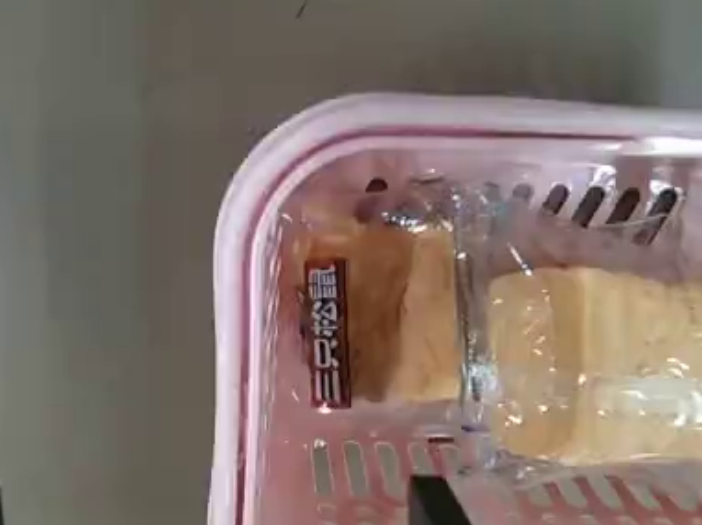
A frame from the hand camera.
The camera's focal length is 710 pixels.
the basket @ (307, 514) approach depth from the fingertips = 17.6cm
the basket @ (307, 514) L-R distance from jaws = Right: 3.5cm
